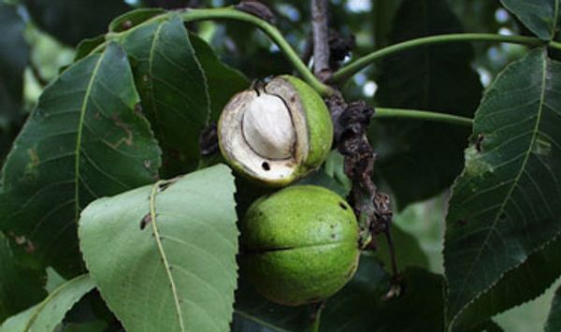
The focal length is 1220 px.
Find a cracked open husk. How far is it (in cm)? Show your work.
Location: (276, 131)
Edges: (220, 145), (330, 118)
Apparent size = √((330 - 220)² + (145 - 118)²) = 113 px
Real size ≈ 4.0 cm
Depth = focal length × real size / apparent size = 1220 × 4.0 / 113 = 43.2 cm
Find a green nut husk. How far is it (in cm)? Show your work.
Location: (299, 245)
Edges: (254, 287), (346, 202)
Apparent size = √((346 - 254)² + (287 - 202)²) = 125 px
Real size ≈ 4.1 cm
Depth = focal length × real size / apparent size = 1220 × 4.1 / 125 = 40.0 cm
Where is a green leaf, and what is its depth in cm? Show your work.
Location: (170, 91)
Edges: (155, 21), (187, 171)
Apparent size = √((187 - 155)² + (171 - 21)²) = 153 px
Real size ≈ 5.6 cm
Depth = focal length × real size / apparent size = 1220 × 5.6 / 153 = 44.7 cm
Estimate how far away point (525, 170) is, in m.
0.415
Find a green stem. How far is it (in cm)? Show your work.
Location: (429, 41)
Edges: (334, 75), (560, 43)
Apparent size = √((560 - 334)² + (75 - 43)²) = 228 px
Real size ≈ 8.6 cm
Depth = focal length × real size / apparent size = 1220 × 8.6 / 228 = 46.0 cm
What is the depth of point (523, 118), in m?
0.420
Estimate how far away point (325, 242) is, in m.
0.391
